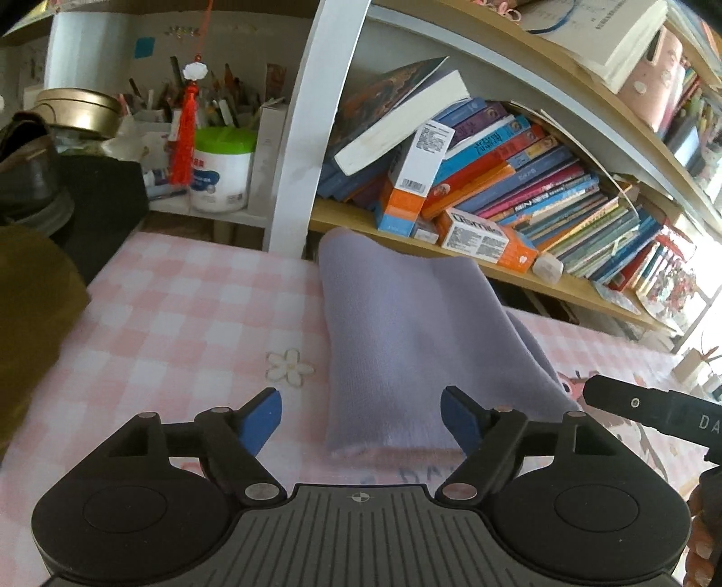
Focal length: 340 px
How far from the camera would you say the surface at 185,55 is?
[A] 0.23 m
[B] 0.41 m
B
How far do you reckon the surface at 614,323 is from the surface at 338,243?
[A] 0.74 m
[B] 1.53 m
A
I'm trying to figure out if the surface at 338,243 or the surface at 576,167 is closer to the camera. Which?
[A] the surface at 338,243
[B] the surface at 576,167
A
